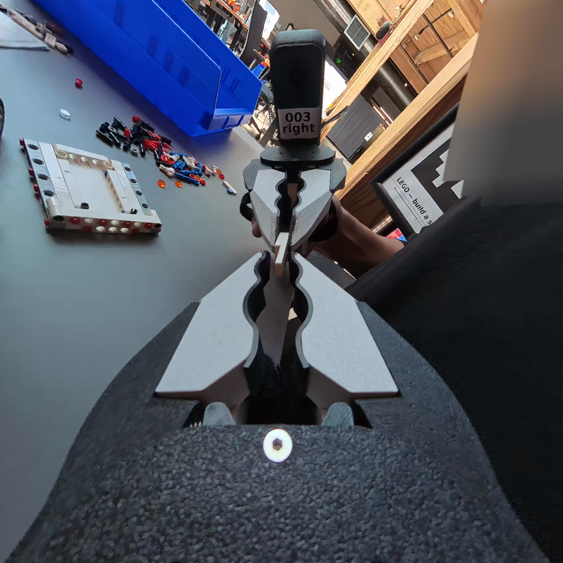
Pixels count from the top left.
The distance from the camera to the blue bin at [170, 70] is 12.4 inches.
By my estimate, the framed marker sign at [417, 188] is 22.0 inches from the camera.
The blue bin at [170, 70] lies at a distance from the spot at pixel [202, 228] of about 9.4 inches.
The distance from the camera to the dark grey table at [91, 289] is 6.1 inches.
In this photo, of the spot at pixel [292, 4] and the spot at pixel [518, 223], the one closer to the camera is the spot at pixel [518, 223].
